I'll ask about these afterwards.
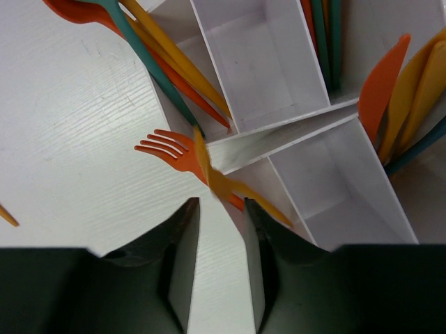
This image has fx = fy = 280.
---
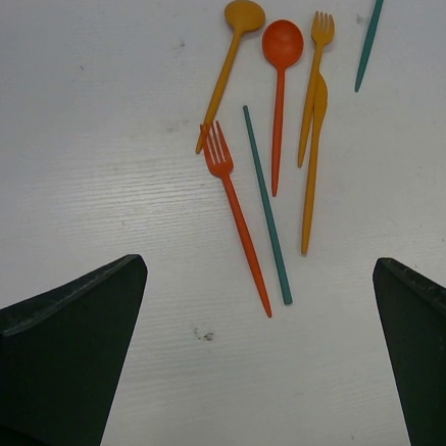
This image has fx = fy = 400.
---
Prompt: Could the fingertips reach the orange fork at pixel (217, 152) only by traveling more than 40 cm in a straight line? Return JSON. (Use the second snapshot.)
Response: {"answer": false}

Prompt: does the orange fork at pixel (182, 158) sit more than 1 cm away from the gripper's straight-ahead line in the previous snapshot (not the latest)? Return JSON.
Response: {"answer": true}

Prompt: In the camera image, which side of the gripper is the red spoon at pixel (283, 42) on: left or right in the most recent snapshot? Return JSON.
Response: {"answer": "right"}

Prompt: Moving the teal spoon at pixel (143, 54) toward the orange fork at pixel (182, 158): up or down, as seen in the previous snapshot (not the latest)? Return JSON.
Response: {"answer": "down"}

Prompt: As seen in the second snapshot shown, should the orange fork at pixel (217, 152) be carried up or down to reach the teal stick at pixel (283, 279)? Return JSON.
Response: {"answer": "down"}

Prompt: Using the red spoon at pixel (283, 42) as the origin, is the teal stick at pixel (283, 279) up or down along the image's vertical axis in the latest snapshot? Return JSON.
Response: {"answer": "down"}

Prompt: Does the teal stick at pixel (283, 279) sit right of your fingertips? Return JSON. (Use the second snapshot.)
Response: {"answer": true}

